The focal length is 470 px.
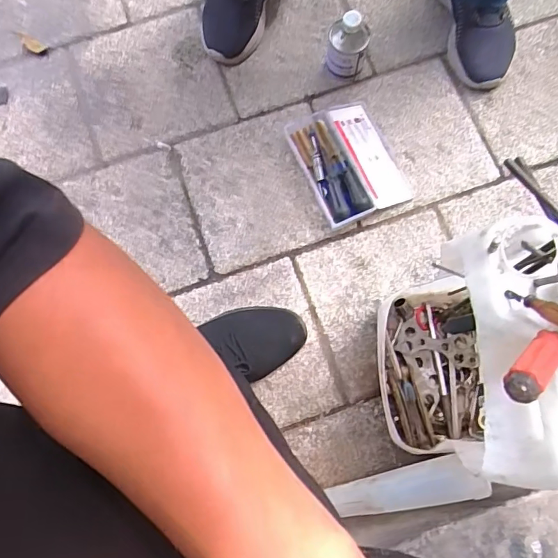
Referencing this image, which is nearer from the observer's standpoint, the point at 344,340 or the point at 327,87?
the point at 344,340

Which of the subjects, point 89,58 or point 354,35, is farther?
point 89,58

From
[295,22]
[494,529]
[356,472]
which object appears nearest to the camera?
[494,529]

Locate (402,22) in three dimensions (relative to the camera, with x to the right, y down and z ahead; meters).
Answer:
(0.224, -0.467, 0.854)

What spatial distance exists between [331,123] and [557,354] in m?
0.56

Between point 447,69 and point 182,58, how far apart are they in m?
0.47

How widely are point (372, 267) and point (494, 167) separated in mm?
269

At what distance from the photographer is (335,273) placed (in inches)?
29.41

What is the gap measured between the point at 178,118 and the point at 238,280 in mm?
305

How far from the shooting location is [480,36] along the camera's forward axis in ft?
2.50

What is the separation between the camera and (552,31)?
0.83 meters

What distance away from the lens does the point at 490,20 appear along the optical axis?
0.75 metres

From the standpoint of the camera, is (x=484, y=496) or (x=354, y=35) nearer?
(x=484, y=496)

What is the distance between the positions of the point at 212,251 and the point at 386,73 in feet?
1.44

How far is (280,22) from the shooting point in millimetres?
853

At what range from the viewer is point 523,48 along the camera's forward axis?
81.3 cm

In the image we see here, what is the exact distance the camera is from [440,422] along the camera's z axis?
66.7cm

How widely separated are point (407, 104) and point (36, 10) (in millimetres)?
686

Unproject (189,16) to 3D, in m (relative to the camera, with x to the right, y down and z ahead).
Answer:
(-0.161, -0.470, 0.839)

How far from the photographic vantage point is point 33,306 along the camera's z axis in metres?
0.19

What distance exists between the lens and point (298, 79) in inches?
32.44

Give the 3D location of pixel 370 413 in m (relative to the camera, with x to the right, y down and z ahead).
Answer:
(0.136, 0.200, 0.698)

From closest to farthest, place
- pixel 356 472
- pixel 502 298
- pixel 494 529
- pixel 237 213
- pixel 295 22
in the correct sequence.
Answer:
pixel 502 298, pixel 494 529, pixel 356 472, pixel 237 213, pixel 295 22
